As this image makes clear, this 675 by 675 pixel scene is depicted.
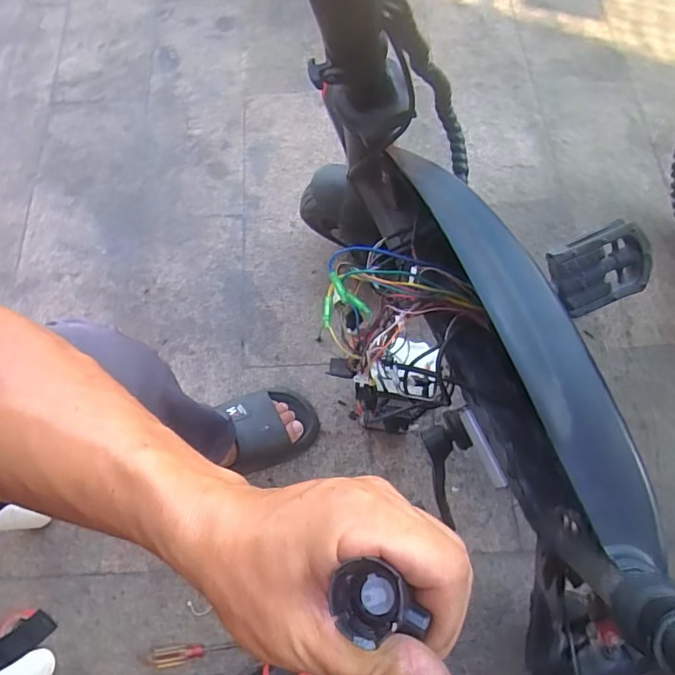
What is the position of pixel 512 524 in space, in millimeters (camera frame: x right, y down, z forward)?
(255, 272, 716)

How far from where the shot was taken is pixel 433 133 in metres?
0.983

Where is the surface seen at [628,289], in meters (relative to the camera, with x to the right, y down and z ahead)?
(0.289, -0.048, 0.488)

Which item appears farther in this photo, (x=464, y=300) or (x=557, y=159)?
(x=557, y=159)

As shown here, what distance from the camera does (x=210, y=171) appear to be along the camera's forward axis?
36.89 inches

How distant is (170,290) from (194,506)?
27.02 inches

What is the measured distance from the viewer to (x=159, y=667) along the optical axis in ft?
2.095

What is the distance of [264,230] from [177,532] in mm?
744

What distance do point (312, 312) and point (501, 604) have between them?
517 mm

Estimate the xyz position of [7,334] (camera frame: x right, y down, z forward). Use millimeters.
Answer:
(-173, -2, 259)

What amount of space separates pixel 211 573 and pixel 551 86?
1142mm

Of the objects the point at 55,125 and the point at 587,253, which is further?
the point at 55,125

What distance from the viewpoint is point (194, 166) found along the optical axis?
0.934 meters

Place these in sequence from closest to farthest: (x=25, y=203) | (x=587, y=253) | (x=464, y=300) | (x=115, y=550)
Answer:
1. (x=464, y=300)
2. (x=587, y=253)
3. (x=115, y=550)
4. (x=25, y=203)

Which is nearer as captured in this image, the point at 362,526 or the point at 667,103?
the point at 362,526

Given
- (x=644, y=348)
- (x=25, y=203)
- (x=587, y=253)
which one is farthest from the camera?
(x=25, y=203)

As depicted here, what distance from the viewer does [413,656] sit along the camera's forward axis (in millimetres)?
159

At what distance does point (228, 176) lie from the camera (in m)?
0.936

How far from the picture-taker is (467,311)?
16.63 inches

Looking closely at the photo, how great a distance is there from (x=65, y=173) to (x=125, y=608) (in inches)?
29.67

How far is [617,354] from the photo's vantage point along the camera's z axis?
81.1cm

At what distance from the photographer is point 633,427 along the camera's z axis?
76.8cm

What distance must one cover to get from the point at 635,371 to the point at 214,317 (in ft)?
2.278
